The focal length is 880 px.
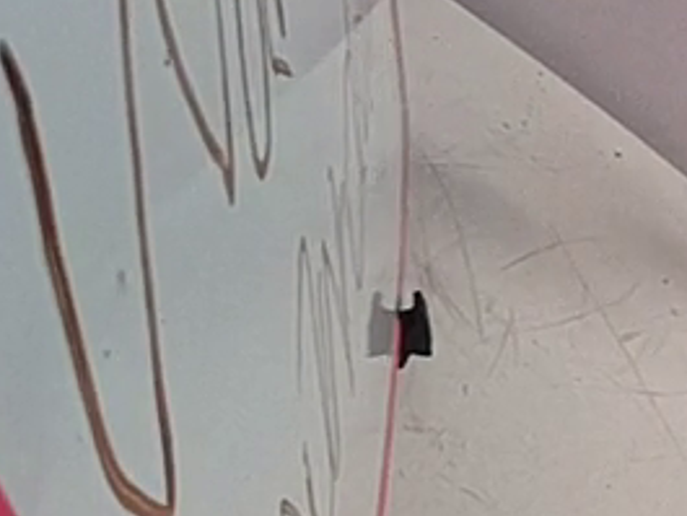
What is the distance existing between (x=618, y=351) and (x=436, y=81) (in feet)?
0.777

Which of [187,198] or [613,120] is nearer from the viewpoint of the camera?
[187,198]

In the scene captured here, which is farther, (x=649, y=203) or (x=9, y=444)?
(x=649, y=203)

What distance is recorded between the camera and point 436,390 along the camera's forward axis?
0.414 m

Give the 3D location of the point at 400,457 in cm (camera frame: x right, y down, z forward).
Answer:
(2.6, 8.5, 37.3)

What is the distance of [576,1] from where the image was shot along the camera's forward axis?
0.763 metres

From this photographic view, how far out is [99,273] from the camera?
0.075m

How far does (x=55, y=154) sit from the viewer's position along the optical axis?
0.222 ft

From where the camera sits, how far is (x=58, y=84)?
0.224 ft

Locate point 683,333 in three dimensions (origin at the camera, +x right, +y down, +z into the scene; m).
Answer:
(0.231, 0.053, 0.572)

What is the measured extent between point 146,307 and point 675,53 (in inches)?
29.94

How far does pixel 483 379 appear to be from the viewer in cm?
43.5

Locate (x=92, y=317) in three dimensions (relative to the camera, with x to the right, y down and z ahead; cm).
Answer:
(-2.1, 0.5, 7.2)

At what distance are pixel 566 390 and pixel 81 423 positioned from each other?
1.389ft

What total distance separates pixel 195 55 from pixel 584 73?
743mm

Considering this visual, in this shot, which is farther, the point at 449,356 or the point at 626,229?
the point at 626,229

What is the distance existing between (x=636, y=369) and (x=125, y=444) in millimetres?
481

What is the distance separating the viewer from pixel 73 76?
0.233ft

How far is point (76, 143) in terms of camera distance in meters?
0.071

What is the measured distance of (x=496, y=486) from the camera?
391mm

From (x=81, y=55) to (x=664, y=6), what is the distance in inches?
29.86

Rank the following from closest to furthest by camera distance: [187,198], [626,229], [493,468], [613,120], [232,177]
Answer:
[187,198], [232,177], [493,468], [626,229], [613,120]

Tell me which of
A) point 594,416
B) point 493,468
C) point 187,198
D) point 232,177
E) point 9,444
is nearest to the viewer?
point 9,444
